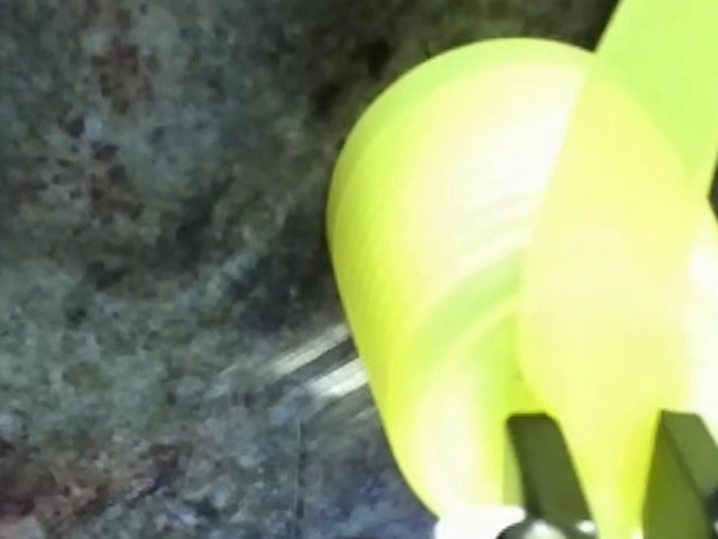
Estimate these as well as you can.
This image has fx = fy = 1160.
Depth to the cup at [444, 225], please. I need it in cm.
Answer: Approximately 18.2 cm.
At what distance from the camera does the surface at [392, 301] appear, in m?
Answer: Approximately 0.181 m.
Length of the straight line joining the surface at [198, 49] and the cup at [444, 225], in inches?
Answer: Approximately 3.0 in.
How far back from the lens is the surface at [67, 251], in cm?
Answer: Approximately 24.6 cm.
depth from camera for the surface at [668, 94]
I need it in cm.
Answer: Approximately 15.0 cm.
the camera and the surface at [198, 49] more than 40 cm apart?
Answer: No.
